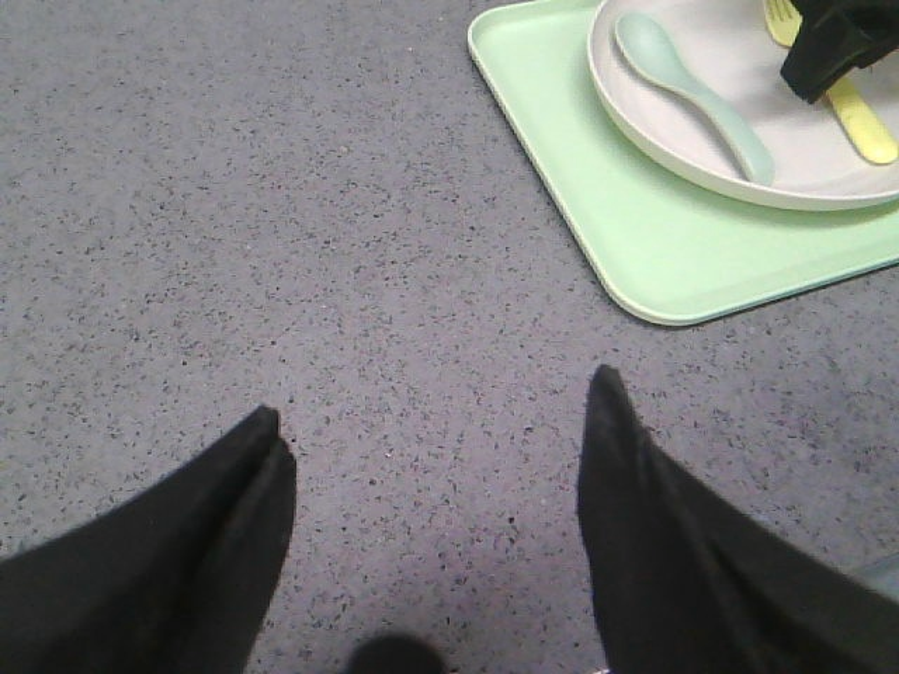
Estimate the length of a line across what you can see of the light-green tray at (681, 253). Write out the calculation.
Physical size: about 23.4 cm
Edge pixels: (476, 62), (806, 288)
Size in the image = sqrt((806 - 476)^2 + (288 - 62)^2) = 400 px
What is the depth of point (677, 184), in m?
0.391
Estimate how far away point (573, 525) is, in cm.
28.2
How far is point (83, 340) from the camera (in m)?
0.326
